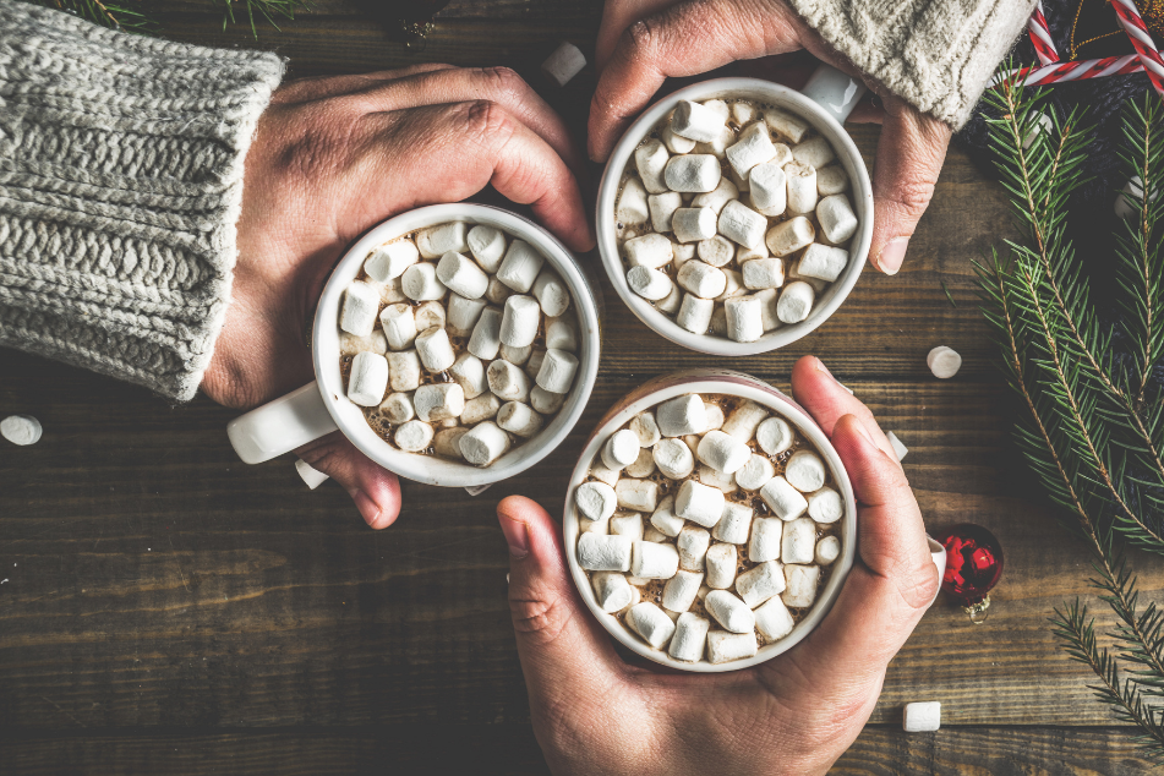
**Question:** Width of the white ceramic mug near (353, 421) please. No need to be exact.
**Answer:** approx. 9cm

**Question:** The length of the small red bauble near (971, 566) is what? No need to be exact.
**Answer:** approx. 3cm

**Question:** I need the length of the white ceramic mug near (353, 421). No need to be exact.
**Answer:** approx. 13cm

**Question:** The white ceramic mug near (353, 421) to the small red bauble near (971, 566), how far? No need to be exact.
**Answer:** approx. 23cm

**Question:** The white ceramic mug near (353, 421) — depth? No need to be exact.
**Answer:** approx. 32cm

